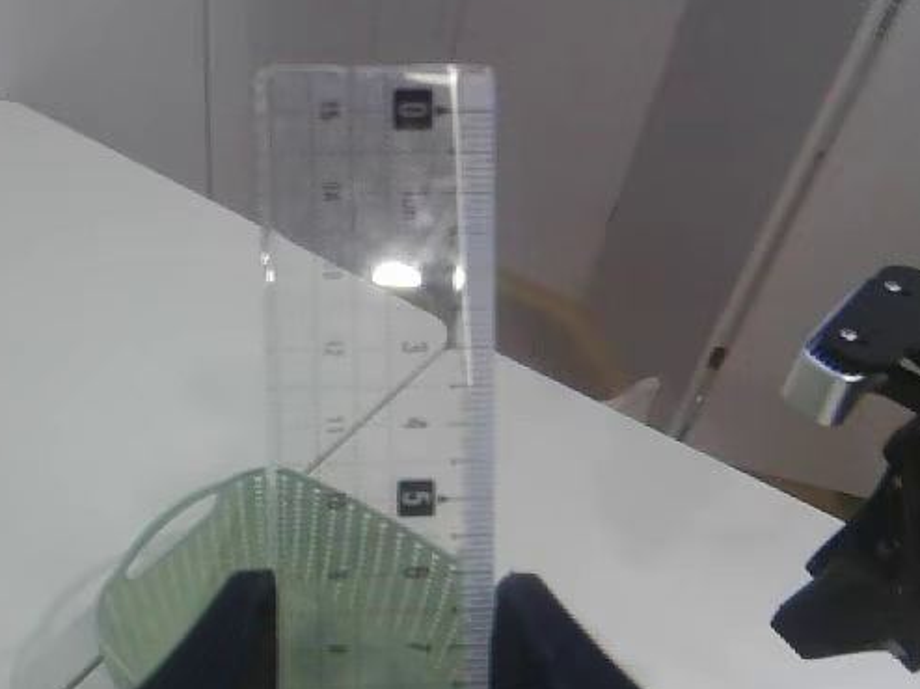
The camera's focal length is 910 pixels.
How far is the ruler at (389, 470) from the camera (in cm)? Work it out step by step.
Real size ≈ 2.8 cm
Edges: (270, 471), (492, 470)
Apparent size = √((492 - 270)² + (471 - 470)²) = 222 px
Depth = focal length · real size / apparent size = 910 · 2.8 / 222 = 11.5 cm
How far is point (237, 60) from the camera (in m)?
1.477
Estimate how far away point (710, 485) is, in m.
0.692
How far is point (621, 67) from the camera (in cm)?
163.1
